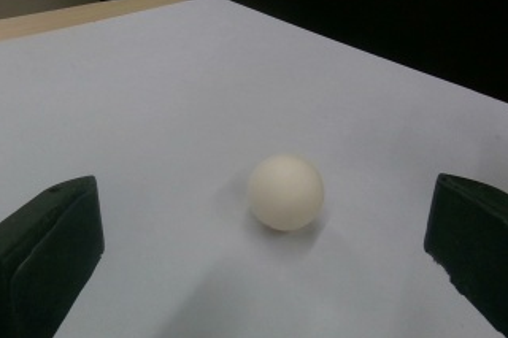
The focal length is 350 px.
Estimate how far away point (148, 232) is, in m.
0.18
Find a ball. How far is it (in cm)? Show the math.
Position in the image: (284, 192)
Edge pixels: (246, 192), (324, 192)
Size in the image = 324 - 246 = 78 px
Actual size ≈ 3.9 cm
Distance = focal length * actual size / size in the image = 350 * 3.9 / 78 = 17.5 cm
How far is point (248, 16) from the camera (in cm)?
43.9
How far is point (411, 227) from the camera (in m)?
0.21
